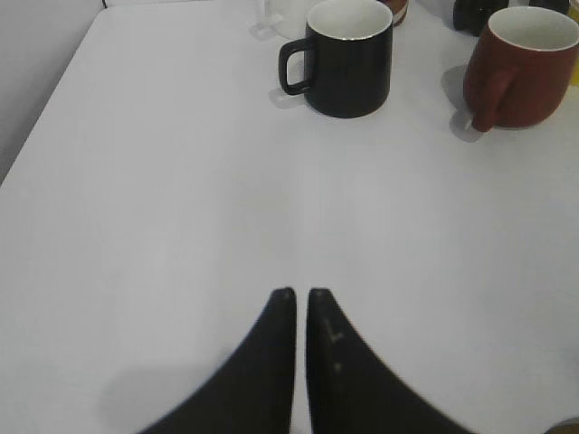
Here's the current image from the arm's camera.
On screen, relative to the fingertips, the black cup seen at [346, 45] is higher.
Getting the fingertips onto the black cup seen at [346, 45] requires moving 5 cm right, 6 cm up and 32 cm forward.
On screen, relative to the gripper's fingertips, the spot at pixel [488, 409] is lower.
